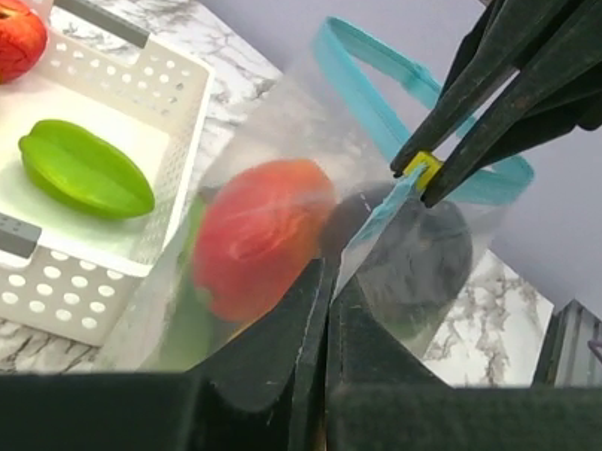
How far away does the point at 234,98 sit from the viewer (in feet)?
2.36

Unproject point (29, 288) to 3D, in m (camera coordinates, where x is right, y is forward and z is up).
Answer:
(-0.144, 0.324, -0.033)

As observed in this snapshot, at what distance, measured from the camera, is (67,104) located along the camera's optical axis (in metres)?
0.53

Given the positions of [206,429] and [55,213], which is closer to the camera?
[206,429]

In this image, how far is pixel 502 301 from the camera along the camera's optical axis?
694 mm

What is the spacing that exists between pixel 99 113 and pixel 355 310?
49.1cm

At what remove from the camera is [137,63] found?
536 mm

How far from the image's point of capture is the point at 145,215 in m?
0.47

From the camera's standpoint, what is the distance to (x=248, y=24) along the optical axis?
0.91 metres

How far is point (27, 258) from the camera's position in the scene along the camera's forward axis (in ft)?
0.99

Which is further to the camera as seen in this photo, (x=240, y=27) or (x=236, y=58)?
(x=240, y=27)

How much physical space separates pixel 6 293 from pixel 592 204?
679mm

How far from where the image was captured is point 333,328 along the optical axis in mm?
102

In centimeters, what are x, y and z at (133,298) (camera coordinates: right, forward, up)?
(-8.8, 32.0, -3.9)

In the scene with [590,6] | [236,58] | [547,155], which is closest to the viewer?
[590,6]

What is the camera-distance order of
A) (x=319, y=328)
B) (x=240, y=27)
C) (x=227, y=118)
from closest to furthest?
(x=319, y=328) → (x=227, y=118) → (x=240, y=27)

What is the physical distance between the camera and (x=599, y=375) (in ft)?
2.25

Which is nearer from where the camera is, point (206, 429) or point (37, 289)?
point (206, 429)

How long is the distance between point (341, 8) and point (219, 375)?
2.688ft

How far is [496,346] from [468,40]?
18.56 inches

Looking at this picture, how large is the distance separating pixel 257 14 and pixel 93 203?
22.77 inches

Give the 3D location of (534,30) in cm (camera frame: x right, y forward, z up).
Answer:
(6.7, 16.1, 5.6)

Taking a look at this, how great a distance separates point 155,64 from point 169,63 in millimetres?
12
